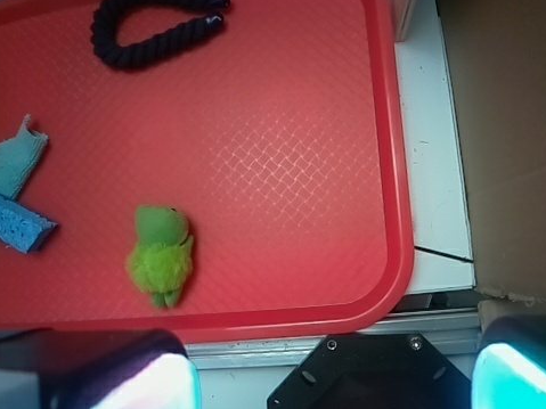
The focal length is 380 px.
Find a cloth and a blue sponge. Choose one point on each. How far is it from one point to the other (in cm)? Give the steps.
Cloth: at (9, 164), depth ≈ 28.9 cm
Blue sponge: at (11, 225), depth ≈ 27.4 cm
Offset across the image ≈ 5.2 cm
Depth offset = 28.9 - 27.4 = 1.5 cm
Distance = sqrt(offset across the image^2 + depth offset^2) = sqrt(5.2^2 + 1.5^2) = 5.4 cm
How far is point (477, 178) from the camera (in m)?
0.26
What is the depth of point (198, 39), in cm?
30.0
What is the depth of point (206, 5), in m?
0.30
